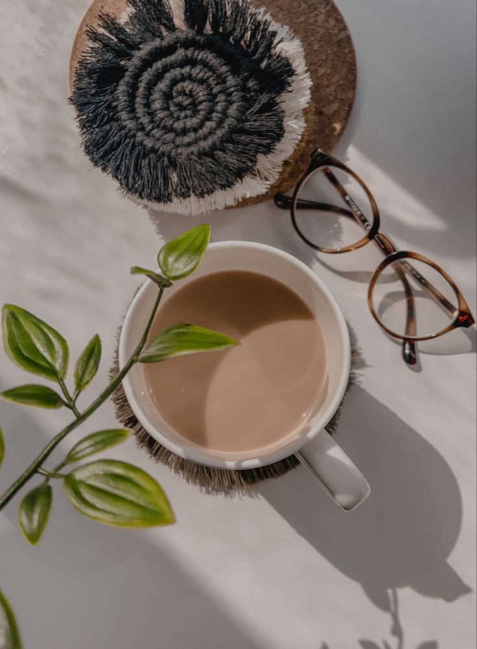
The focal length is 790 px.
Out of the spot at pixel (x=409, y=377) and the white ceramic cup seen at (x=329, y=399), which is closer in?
the white ceramic cup seen at (x=329, y=399)

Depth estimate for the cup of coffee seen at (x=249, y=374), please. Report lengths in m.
approx. 0.410 metres

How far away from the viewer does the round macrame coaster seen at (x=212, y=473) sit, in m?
approx. 0.428 metres

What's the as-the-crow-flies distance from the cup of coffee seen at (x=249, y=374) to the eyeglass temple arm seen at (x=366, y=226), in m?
approx. 0.111 metres

